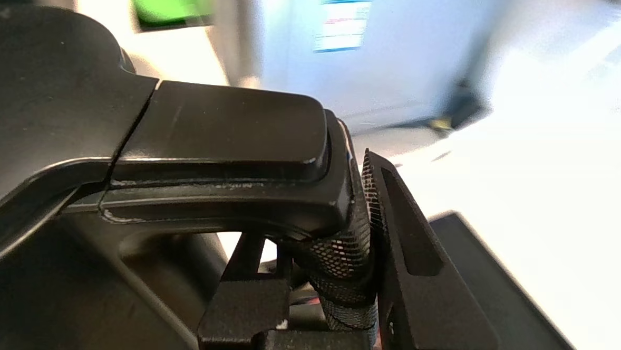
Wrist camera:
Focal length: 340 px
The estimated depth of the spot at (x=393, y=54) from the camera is 47 centimetres.
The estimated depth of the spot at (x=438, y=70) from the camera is 55 centimetres.
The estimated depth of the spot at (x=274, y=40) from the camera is 37 centimetres.
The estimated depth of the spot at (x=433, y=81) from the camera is 56 centimetres.
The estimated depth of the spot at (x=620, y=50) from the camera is 39 centimetres.
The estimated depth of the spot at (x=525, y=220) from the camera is 52 centimetres.
